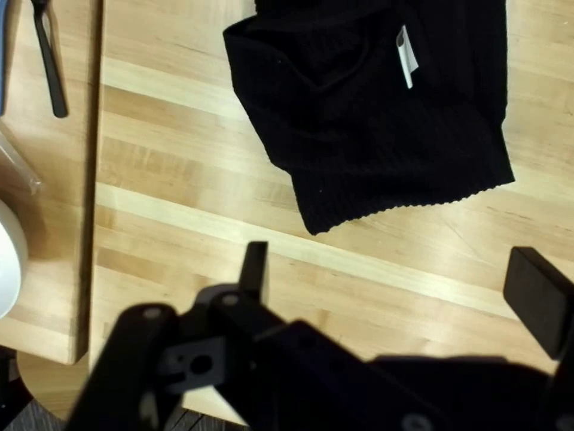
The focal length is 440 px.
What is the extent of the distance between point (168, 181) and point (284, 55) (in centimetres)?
19.2

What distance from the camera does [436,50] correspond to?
348 mm

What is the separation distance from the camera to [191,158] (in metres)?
0.454

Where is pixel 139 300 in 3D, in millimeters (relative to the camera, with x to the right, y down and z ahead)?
(-177, 102, 537)

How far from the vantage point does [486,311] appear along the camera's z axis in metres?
0.455

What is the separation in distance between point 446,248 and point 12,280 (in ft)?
1.537

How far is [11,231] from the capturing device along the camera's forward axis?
45.6 cm

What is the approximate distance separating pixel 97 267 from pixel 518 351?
486 mm

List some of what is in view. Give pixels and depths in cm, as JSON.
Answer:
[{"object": "black utensil", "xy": [50, 63], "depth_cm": 44.0}]

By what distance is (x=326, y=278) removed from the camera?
476 millimetres

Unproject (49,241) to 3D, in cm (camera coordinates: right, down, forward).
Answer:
(-27.6, 3.0, 52.8)

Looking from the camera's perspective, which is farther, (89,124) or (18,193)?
(18,193)

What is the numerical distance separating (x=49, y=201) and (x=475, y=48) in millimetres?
462

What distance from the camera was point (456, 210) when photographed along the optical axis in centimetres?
42.3

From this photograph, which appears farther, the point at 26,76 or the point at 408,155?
the point at 26,76

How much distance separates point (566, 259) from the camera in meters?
0.420

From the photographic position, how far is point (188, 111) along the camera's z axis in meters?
0.436

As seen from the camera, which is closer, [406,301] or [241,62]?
[241,62]
